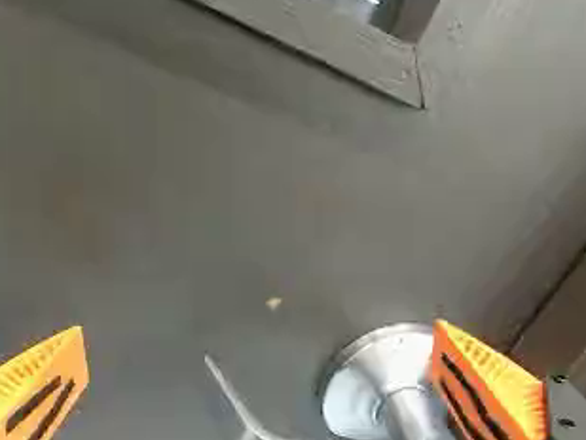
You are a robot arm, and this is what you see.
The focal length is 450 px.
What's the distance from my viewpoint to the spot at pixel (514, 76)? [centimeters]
~22.2 cm
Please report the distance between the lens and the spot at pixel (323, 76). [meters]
~0.198 m
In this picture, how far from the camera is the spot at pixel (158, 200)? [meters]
~0.198 m
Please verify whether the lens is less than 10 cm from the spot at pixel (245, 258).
Nope
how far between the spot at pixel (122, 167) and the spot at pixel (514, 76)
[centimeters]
~18.4 cm
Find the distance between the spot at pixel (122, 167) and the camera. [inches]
~7.4 in
